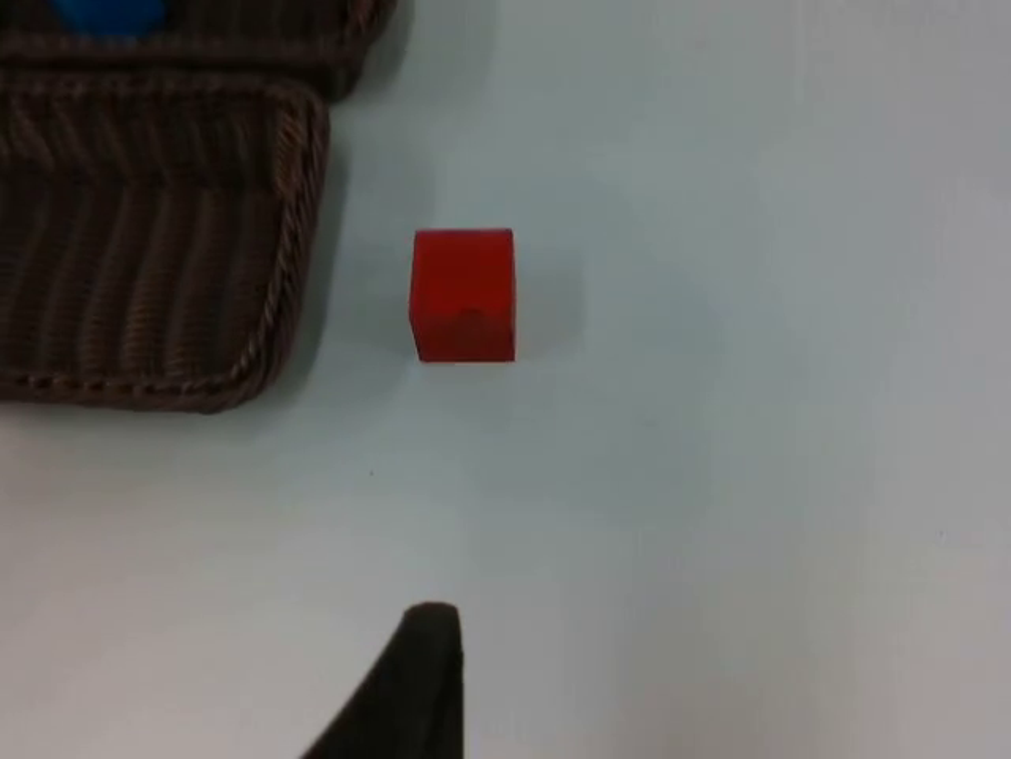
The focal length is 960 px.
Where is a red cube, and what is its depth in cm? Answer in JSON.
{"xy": [463, 293], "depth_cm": 45.1}
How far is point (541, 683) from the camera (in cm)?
41.3
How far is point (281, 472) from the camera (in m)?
0.47
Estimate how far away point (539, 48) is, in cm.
59.5
